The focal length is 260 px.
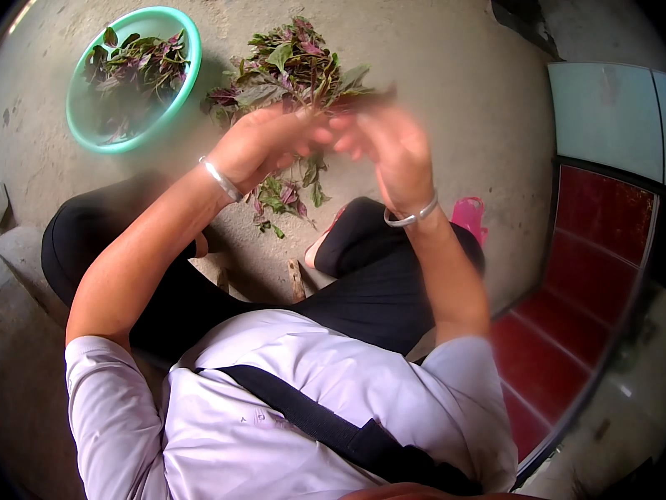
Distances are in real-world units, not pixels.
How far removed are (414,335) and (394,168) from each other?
301mm

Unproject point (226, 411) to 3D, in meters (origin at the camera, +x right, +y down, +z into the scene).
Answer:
(-0.075, 0.116, 0.145)

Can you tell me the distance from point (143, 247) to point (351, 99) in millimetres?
225

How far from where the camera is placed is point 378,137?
20.4cm

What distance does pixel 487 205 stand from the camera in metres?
0.911

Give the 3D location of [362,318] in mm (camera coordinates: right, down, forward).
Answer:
(47, 109, 399)

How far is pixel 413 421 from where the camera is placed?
0.544ft

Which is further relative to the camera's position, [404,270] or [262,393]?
[404,270]

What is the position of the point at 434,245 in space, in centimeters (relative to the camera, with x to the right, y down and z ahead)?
(10.5, -0.5, 25.1)

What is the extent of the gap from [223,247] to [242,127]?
0.476 metres

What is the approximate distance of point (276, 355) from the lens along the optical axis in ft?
0.731

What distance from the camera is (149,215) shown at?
18.1cm

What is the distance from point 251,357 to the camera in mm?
224

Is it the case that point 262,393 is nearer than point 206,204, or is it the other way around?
point 262,393

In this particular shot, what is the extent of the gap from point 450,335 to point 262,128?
0.340m

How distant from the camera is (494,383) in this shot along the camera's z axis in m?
0.202

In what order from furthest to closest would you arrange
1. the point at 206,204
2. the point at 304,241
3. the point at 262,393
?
the point at 304,241 > the point at 206,204 > the point at 262,393

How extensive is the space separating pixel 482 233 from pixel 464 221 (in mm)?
221

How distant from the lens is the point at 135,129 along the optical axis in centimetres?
41.0

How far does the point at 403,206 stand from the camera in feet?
0.761

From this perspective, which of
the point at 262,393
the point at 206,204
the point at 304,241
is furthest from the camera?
the point at 304,241

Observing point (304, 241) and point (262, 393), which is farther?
point (304, 241)

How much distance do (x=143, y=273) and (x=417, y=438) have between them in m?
0.269
